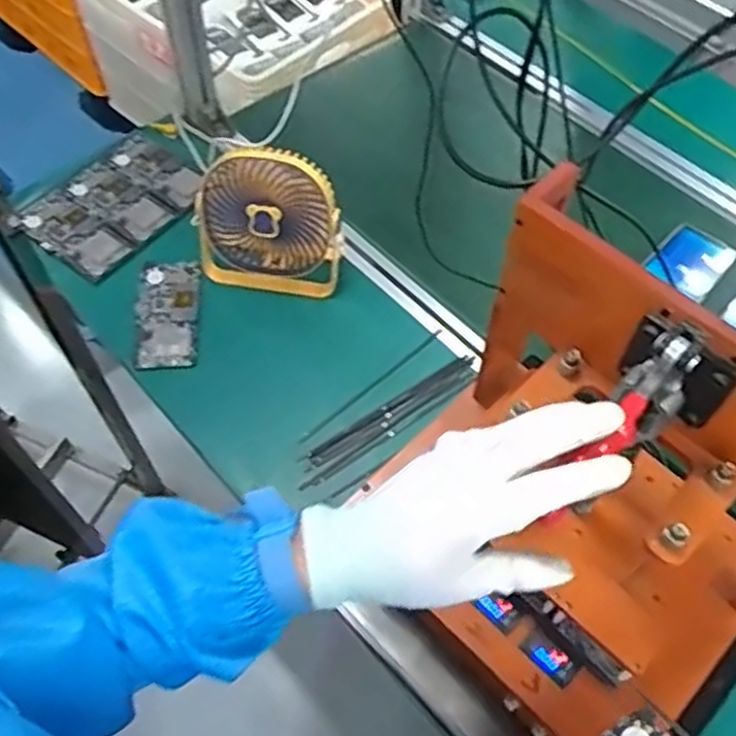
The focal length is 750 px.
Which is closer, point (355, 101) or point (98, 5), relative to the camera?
point (355, 101)

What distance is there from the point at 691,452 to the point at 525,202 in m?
0.209

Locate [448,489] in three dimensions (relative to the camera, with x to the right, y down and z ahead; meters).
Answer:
(0.045, 0.067, 0.415)

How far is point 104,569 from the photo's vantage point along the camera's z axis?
1.345 ft

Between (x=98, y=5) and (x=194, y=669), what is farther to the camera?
(x=98, y=5)

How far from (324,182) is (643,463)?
0.444m

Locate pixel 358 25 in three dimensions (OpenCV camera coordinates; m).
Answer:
(-0.020, -0.699, 1.532)

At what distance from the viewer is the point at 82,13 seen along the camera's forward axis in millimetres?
1661

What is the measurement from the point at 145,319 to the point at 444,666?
1.666 ft

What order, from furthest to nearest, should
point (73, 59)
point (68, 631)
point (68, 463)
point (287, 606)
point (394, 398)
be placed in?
point (73, 59)
point (68, 463)
point (394, 398)
point (287, 606)
point (68, 631)

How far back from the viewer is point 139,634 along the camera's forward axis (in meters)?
0.405

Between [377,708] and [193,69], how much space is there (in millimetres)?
1102

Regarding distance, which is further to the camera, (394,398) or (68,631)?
(394,398)

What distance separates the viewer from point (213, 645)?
411 mm

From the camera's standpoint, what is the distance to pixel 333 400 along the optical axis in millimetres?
841

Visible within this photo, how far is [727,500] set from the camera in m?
0.509

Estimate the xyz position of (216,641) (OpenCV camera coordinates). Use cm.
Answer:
(-8.3, 15.0, 41.1)

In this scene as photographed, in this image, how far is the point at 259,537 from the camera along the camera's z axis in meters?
0.428

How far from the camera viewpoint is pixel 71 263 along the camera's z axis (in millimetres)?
930

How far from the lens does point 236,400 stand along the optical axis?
32.91 inches

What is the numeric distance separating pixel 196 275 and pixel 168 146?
23.3cm

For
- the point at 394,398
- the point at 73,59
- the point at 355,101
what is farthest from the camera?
the point at 73,59

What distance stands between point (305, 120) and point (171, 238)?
374 mm
